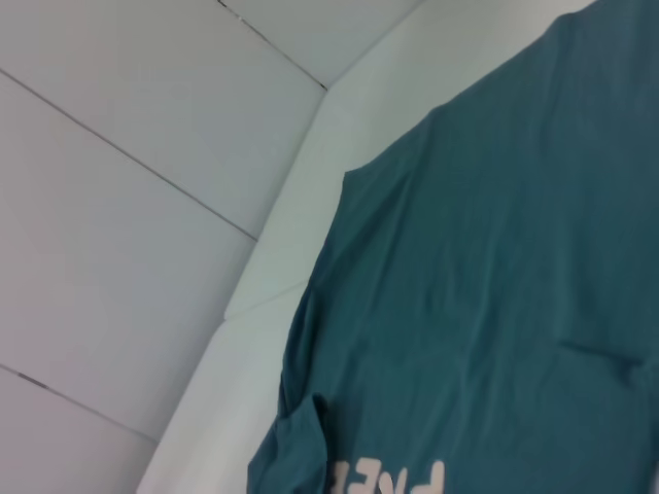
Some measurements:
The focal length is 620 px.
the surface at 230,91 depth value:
47.4 in.
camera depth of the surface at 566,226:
17.4 in.
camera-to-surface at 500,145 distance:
22.8 in.
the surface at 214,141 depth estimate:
45.9 in.
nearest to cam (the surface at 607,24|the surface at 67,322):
The surface at 607,24.
